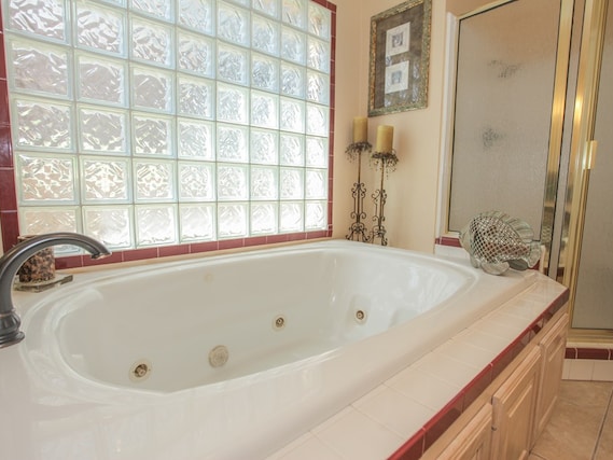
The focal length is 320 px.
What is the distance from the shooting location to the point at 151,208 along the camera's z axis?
4.27 ft

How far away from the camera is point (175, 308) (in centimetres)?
114

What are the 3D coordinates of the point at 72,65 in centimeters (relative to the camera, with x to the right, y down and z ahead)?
(-81, -57, 107)

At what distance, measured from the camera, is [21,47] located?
38.8 inches

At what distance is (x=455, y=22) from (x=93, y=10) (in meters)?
1.66

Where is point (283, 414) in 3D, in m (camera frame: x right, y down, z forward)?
(-0.03, 0.24, 0.40)

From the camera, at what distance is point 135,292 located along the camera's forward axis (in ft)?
3.43

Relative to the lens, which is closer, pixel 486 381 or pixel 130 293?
pixel 486 381

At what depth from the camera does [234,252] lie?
1524mm

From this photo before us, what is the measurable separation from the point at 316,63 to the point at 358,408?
71.9 inches

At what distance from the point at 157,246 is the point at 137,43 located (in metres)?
0.80

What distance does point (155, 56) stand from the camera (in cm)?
125

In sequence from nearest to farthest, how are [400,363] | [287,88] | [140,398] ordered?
[140,398], [400,363], [287,88]

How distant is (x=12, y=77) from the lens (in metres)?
0.98

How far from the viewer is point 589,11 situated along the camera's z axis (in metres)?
1.37

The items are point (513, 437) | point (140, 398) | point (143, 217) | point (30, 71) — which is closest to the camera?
point (140, 398)

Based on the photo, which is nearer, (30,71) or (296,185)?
(30,71)

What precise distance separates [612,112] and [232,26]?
1.75 m

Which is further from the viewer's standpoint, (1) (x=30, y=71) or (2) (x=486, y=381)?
(1) (x=30, y=71)

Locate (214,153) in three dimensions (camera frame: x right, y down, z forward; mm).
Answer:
(-422, -352, 1443)

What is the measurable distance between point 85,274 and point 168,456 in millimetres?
984

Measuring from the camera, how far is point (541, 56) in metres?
1.46

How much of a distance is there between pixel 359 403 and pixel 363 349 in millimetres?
113
